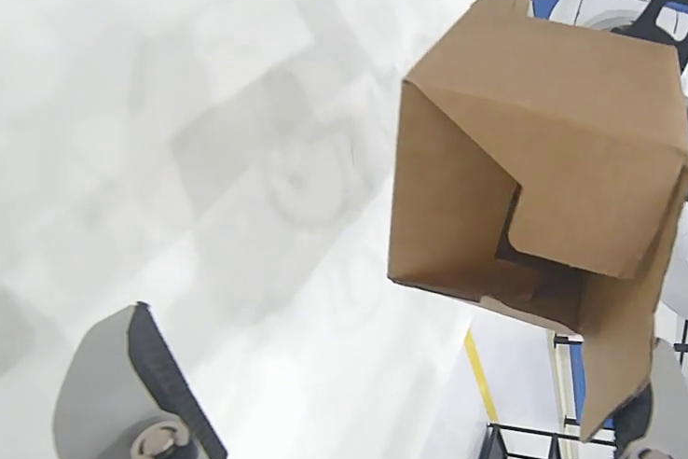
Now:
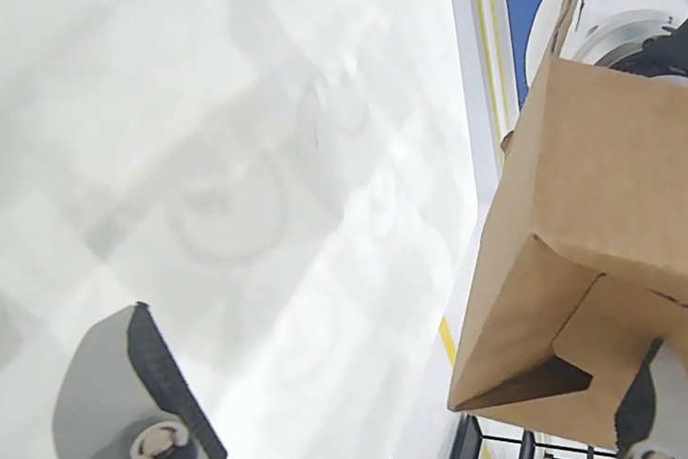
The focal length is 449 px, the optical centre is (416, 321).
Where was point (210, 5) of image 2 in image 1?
[260, 35]
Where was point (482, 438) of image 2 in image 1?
[507, 455]
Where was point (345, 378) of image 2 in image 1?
[373, 381]
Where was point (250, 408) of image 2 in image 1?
[285, 402]
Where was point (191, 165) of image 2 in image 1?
[241, 178]
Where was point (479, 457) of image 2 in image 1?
out of view
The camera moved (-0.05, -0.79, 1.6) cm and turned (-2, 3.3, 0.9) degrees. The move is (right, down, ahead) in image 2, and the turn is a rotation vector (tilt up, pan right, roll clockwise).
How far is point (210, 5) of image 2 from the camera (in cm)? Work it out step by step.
In image 1: (260, 35)
Lens distortion: too large to triangulate
Depth by eye ≈ 20.2 cm
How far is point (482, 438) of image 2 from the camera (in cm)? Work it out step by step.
In image 1: (507, 455)
Lens distortion: small
With the camera's turn undone = (507, 455) rotated by (2, -3.3, -0.9) degrees = (482, 436)
Shift in y = 436 - 438 = -2 px, too small to triangulate
Depth by eye ≈ 278.7 cm
